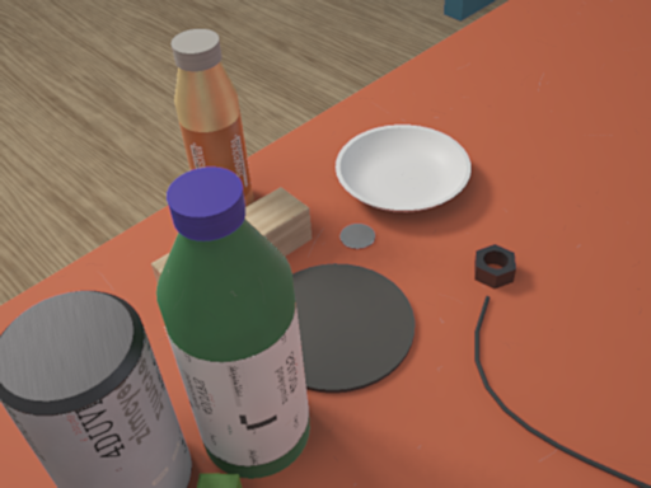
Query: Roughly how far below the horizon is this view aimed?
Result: 45 degrees
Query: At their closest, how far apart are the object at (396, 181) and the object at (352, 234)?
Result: 0.014 metres
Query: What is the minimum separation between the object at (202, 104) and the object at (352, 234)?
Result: 0.074 metres
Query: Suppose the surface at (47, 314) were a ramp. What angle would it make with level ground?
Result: 0 degrees
